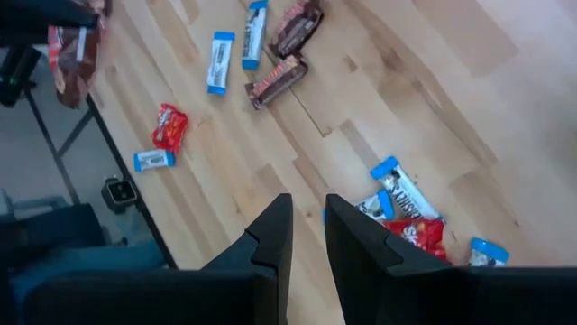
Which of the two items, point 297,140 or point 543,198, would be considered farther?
point 297,140

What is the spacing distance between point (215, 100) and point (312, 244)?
26.4cm

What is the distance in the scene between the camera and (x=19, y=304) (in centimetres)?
69.8

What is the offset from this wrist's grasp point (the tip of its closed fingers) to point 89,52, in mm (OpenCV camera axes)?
(-148, -94, 94)

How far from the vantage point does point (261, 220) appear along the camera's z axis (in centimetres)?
8.2

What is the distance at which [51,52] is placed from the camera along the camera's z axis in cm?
19.6

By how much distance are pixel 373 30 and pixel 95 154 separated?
228.9 centimetres

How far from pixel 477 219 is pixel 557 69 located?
165mm

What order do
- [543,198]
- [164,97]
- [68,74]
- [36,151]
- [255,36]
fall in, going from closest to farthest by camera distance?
1. [68,74]
2. [543,198]
3. [255,36]
4. [164,97]
5. [36,151]

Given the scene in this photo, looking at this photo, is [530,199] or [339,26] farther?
[339,26]

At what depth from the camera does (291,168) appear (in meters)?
0.414

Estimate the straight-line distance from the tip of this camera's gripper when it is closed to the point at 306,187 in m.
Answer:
0.298

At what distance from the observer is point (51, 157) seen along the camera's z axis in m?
2.358

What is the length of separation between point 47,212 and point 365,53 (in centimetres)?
153.5

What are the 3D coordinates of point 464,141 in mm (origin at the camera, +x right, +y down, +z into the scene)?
(194, -21, 318)

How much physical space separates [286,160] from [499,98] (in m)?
0.257

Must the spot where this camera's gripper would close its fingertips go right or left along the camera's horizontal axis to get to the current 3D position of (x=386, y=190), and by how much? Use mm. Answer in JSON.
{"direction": "right", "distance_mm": 108}

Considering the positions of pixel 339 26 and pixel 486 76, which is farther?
pixel 339 26

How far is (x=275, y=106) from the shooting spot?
41.9cm

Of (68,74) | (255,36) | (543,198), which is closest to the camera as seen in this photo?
(68,74)

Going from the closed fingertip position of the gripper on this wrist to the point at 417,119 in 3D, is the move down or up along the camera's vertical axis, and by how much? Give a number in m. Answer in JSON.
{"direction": "up", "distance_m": 0.066}

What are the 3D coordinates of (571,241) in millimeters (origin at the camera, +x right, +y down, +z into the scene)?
(277, 79, 284)

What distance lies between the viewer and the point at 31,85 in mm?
2423

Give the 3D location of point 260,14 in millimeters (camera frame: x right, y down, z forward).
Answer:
(-38, -202, 407)

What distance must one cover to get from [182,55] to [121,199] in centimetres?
28.0

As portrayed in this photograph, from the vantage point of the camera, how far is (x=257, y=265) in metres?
0.059

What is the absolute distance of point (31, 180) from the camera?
2.523 m
